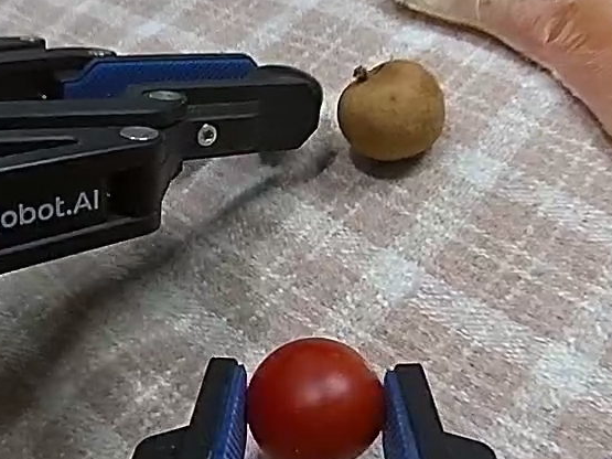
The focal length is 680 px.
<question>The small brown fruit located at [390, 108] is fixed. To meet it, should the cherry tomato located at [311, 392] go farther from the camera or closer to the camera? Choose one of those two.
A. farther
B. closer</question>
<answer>A</answer>
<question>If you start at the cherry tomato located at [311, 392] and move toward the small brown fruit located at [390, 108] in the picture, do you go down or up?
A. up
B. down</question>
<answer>A</answer>
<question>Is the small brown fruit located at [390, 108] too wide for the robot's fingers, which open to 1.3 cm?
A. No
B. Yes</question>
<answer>B</answer>
